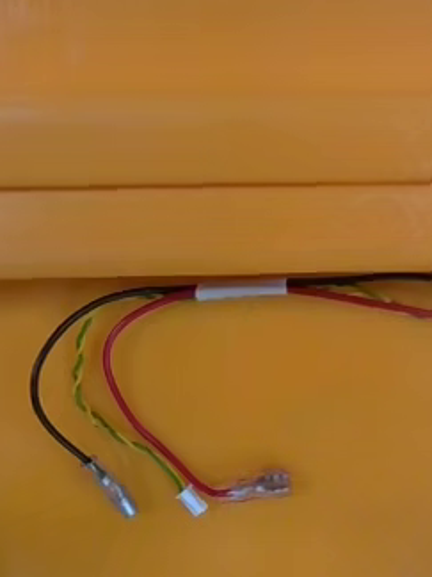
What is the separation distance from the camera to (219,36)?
0.179 meters

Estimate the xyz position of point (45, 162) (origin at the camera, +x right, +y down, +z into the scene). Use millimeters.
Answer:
(-28, -21, 123)

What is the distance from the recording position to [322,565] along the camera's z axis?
201mm

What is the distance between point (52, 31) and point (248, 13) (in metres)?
0.048

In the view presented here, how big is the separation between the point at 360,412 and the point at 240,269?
0.084 m

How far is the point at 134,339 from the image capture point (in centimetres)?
19.4

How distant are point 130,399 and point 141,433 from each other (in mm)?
10

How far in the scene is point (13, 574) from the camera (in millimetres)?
207

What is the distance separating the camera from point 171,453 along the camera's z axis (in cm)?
19.8

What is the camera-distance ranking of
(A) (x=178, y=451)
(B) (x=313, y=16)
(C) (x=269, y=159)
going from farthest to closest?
(A) (x=178, y=451) → (B) (x=313, y=16) → (C) (x=269, y=159)

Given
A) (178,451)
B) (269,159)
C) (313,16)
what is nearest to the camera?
(269,159)

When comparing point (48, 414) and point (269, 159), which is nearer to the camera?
point (269, 159)

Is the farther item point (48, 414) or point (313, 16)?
point (48, 414)

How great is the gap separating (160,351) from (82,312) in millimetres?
23

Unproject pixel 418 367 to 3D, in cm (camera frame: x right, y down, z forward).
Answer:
(5.6, 2.2, 19.1)

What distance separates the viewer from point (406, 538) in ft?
0.651

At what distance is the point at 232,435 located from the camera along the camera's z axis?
0.197 m

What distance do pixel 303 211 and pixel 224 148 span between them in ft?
0.055

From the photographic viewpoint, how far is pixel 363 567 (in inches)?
7.89

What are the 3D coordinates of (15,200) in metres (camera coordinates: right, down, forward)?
(-0.034, -0.015, 0.126)

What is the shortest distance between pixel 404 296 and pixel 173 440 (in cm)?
7.6

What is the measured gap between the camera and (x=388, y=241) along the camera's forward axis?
0.122 metres

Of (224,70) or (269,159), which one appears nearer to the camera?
(269,159)
